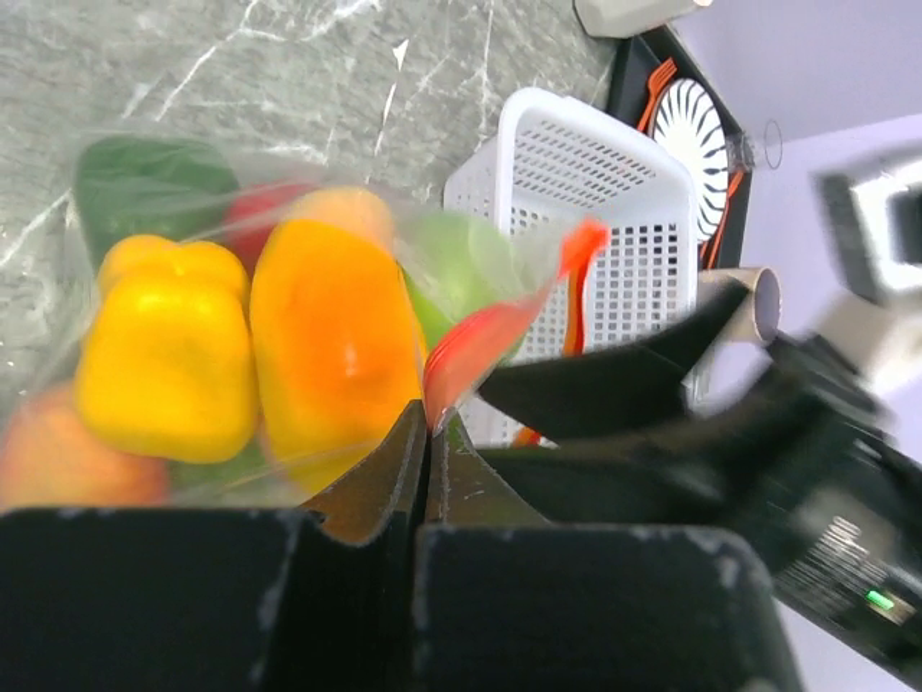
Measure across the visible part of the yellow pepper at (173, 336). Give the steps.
True size ≈ 8.2 cm
Endpoints: (159, 455), (184, 245)
Apparent size = sqrt((184 - 159)^2 + (455 - 245)^2) = 211 px
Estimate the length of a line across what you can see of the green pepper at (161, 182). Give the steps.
True size ≈ 8.5 cm
Endpoints: (77, 210), (226, 162)
Apparent size = sqrt((226 - 77)^2 + (210 - 162)^2) = 157 px
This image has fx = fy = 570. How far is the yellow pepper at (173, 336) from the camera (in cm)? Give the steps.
Distance = focal length * true size / apparent size = 570 * 8.2 / 211 = 22.2 cm
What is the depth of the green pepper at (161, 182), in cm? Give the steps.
Distance = focal length * true size / apparent size = 570 * 8.5 / 157 = 30.9 cm
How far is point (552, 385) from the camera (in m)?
0.245
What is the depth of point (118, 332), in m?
0.198
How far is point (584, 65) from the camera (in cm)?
57.2
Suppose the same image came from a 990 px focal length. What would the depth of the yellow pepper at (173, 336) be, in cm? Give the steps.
Distance = focal length * true size / apparent size = 990 * 8.2 / 211 = 38.5 cm
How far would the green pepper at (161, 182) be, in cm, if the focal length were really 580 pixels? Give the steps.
Distance = focal length * true size / apparent size = 580 * 8.5 / 157 = 31.4 cm
